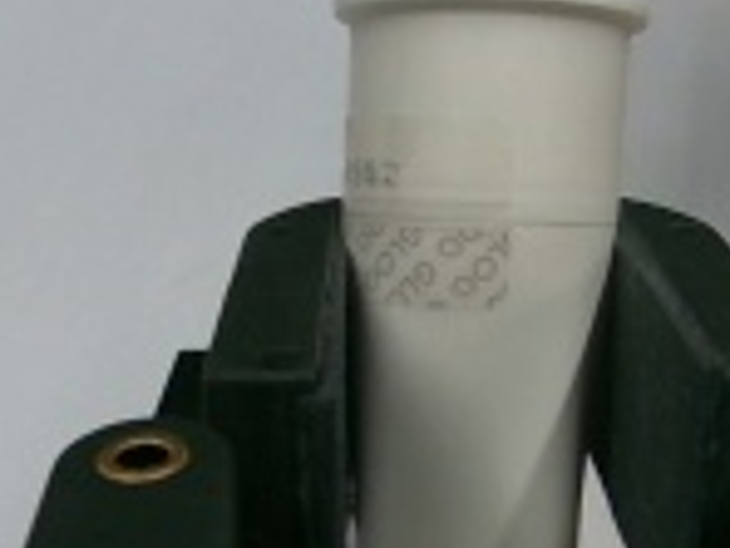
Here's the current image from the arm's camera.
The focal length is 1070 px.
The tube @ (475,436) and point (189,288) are twenty-five centimetres apart.
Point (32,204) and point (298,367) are thirty-one centimetres apart.
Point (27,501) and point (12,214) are eleven centimetres apart.
